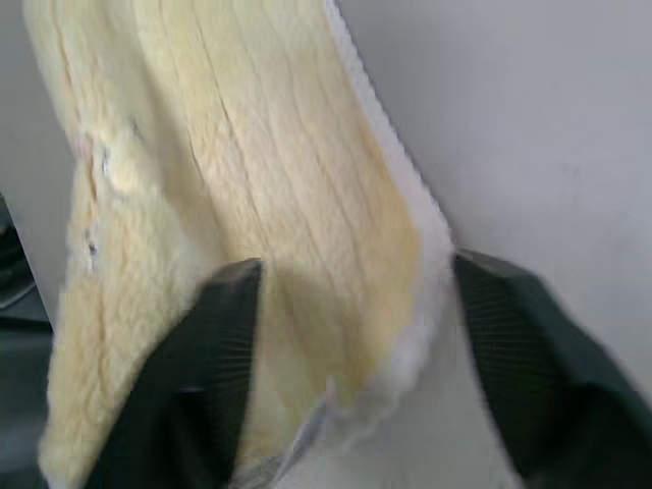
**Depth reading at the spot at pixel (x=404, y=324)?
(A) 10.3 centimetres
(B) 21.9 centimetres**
A

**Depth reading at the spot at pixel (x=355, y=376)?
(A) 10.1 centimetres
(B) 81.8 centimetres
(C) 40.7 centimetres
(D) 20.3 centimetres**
A

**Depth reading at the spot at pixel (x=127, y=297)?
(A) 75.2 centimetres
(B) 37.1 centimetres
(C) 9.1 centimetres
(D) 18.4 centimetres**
C

